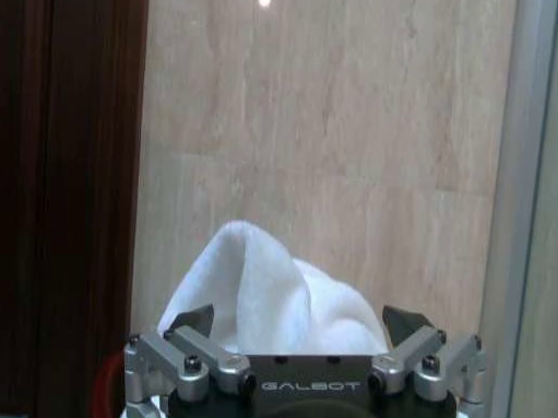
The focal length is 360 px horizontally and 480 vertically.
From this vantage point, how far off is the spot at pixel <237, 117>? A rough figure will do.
It's roughly 496 mm from the lens.
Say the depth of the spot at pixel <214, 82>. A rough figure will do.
491 mm or so.
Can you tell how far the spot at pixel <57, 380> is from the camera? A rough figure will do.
That's 627 mm.
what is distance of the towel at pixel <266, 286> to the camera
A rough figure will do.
It's 331 mm away.
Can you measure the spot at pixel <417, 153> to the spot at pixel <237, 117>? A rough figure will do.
I'd say 264 mm.
